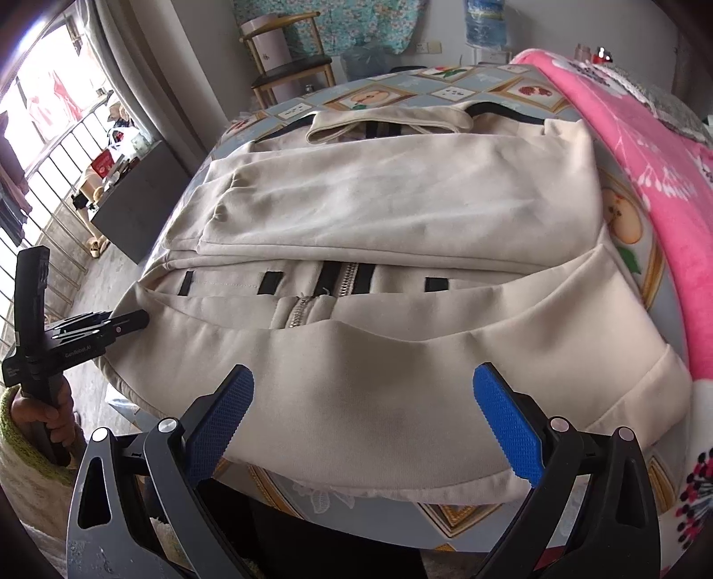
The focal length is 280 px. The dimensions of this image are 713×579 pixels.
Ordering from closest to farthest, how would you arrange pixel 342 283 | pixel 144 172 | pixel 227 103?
pixel 342 283 → pixel 144 172 → pixel 227 103

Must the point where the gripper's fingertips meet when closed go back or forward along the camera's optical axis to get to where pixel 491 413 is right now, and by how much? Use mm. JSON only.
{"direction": "back", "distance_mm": 41}

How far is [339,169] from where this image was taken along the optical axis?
262 mm

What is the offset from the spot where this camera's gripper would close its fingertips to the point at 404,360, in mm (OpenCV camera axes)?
(21, -1, 11)

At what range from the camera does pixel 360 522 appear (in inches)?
4.79

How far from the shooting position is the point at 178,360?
17.8 cm

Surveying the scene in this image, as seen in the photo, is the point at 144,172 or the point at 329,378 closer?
the point at 329,378

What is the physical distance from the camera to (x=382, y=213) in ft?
0.68

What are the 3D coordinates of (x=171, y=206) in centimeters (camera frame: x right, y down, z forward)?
(-105.2, -47.5, 119.2)

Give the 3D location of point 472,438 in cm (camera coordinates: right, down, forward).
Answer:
(5.2, 6.8, 10.8)

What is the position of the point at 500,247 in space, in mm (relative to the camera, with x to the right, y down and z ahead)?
(91, -30, 164)

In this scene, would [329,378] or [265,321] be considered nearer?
[329,378]

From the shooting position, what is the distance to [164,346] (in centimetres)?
18.9

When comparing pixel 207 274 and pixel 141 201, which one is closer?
pixel 207 274

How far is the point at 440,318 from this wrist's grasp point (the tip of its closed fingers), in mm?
61

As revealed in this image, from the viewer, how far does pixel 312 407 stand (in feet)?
0.40

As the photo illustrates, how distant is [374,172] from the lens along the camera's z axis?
246 millimetres

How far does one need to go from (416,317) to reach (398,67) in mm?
1841

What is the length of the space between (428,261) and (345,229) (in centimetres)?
6.5

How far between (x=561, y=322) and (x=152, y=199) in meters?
1.62

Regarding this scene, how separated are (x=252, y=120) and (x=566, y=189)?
567 millimetres

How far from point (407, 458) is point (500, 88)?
524mm

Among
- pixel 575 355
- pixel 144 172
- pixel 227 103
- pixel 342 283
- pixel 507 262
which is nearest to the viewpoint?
pixel 575 355

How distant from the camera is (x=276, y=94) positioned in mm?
1355

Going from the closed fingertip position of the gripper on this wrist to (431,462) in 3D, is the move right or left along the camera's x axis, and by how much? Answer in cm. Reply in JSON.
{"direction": "right", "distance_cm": 3.0}

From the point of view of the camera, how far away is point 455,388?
12.9cm

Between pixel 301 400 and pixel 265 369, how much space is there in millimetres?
33
